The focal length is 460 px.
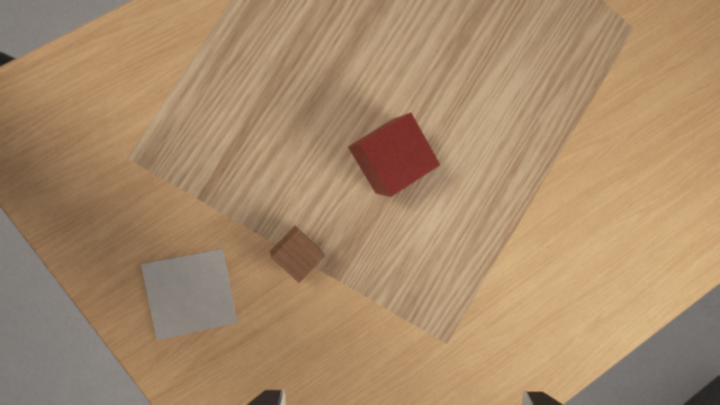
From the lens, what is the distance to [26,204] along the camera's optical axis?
15.31 inches

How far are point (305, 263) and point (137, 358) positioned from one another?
17.6 cm

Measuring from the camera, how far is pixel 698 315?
61.20 inches

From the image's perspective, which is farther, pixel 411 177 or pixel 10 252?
pixel 10 252

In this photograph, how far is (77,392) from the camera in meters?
1.138

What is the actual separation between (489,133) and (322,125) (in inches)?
6.90

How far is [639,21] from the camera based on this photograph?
0.509 meters

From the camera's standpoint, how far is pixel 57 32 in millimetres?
1071

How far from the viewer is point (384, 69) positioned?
0.449m

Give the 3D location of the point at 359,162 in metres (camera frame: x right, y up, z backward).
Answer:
(-0.001, 0.038, -0.439)

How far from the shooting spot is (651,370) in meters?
1.528

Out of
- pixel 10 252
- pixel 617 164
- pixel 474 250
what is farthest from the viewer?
pixel 10 252

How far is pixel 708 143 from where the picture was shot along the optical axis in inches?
21.36

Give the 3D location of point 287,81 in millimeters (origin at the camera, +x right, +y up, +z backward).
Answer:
(-68, 113, -429)

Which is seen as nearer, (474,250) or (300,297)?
(300,297)

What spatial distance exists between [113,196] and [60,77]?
0.353 ft

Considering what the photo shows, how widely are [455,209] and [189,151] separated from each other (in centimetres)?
26.4
